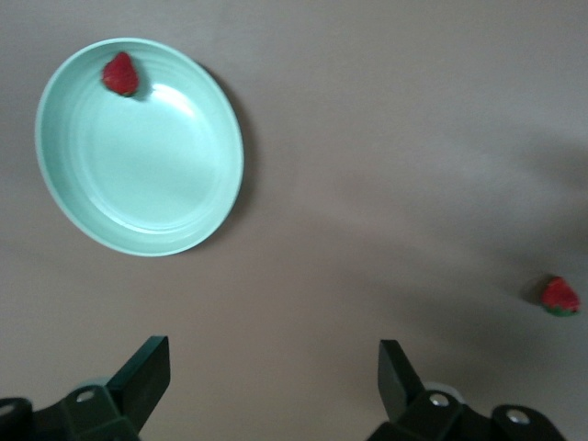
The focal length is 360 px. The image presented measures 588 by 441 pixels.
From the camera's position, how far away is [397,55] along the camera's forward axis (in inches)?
12.18

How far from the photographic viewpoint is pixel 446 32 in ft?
0.988

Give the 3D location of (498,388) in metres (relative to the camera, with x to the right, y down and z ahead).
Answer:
(0.221, 0.180, 0.387)

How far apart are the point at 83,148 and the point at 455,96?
35.8 cm

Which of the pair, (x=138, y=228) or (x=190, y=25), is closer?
(x=190, y=25)

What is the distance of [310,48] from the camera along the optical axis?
1.031ft

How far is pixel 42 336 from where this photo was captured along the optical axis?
426 mm

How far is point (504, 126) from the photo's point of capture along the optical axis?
316 millimetres

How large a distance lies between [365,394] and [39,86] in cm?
47.0

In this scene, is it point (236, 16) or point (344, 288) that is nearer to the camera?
point (236, 16)

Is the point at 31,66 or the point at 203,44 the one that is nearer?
the point at 203,44

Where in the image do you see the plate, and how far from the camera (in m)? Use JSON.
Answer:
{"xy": [138, 161], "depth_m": 0.352}

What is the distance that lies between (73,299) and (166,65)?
0.284 metres

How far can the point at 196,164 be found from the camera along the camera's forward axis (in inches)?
13.66

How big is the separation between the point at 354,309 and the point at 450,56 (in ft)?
0.839

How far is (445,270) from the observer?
357 mm

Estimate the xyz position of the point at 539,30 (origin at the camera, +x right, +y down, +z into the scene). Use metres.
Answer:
(0.203, -0.162, 0.295)

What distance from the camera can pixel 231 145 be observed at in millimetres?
329
